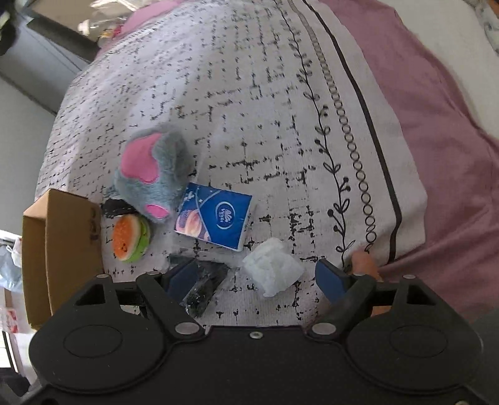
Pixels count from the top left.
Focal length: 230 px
[request] Estimate the blue tissue pack's real width, not how big it looks in the image.
Options: 1 inch | 2 inches
[reply] 2 inches
[request] Checking: how far is the blue tissue pack at pixel (214, 215) from the cardboard box at pixel (61, 226)?
Options: 5 inches | 8 inches | 25 inches | 15 inches
[reply] 8 inches
[request] Give the depth of the cardboard box at pixel (61, 226) relative to the camera.
Options: 9 inches | 18 inches | 38 inches | 79 inches
[reply] 9 inches
